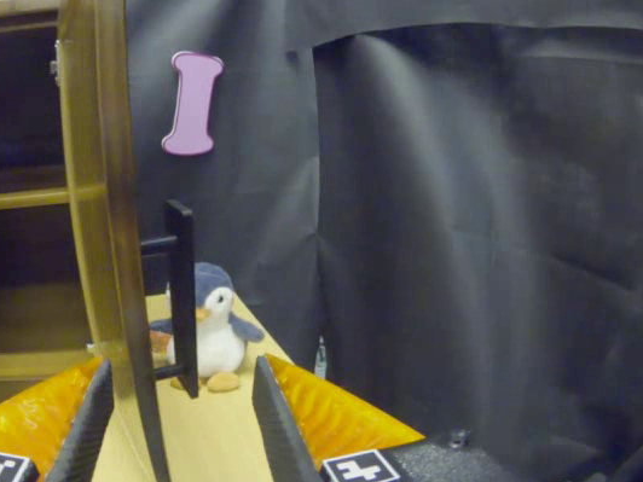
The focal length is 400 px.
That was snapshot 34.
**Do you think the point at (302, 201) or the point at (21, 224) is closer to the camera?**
The point at (21, 224)

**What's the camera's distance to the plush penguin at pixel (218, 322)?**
About 626 mm

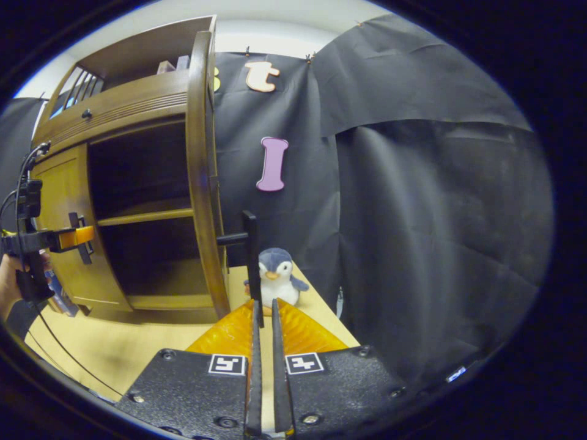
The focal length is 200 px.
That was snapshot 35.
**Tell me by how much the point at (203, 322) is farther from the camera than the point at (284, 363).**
About 456 mm

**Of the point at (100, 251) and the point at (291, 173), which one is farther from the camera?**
The point at (291, 173)

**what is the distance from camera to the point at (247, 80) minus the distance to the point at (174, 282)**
About 436 mm

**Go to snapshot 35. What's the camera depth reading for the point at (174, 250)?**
About 742 mm

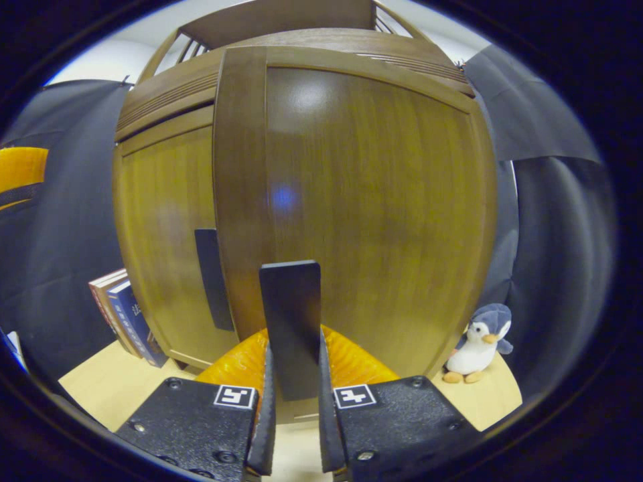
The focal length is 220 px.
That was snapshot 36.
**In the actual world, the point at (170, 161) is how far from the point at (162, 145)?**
About 37 mm

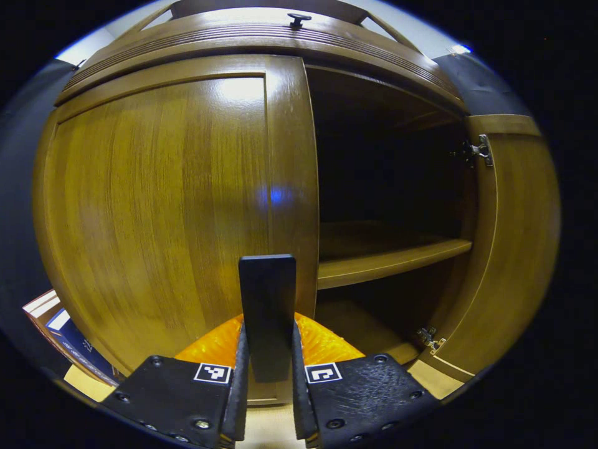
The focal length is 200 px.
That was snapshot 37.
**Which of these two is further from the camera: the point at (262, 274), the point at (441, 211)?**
The point at (441, 211)

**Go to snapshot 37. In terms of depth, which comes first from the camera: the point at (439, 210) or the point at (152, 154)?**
The point at (152, 154)

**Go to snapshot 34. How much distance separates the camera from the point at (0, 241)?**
About 614 mm

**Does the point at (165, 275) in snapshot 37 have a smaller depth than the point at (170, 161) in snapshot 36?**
Yes

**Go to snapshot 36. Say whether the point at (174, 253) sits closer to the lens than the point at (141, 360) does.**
Yes

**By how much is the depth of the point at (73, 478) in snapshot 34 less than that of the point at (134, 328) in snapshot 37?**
50 mm

